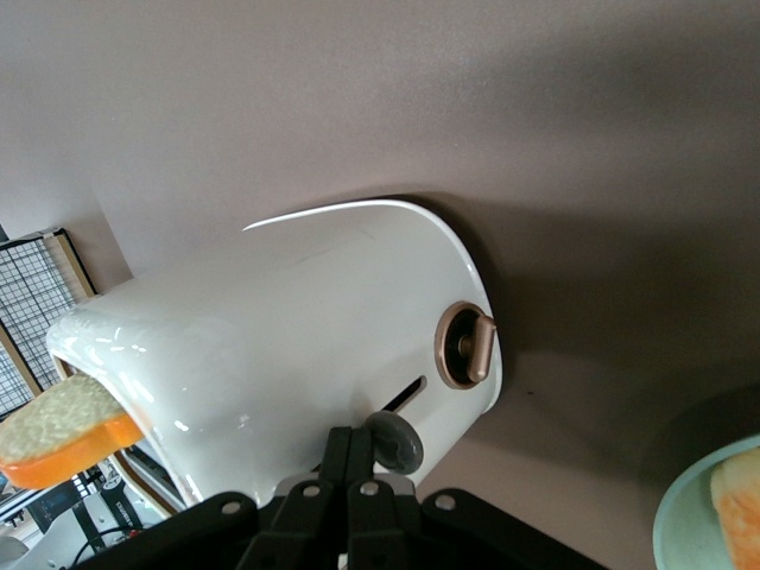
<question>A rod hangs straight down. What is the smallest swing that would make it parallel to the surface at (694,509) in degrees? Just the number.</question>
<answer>68</answer>
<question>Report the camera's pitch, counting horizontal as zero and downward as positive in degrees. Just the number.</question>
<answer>39</answer>
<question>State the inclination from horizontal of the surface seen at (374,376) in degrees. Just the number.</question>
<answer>90</answer>
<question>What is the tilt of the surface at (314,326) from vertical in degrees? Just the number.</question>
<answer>0</answer>
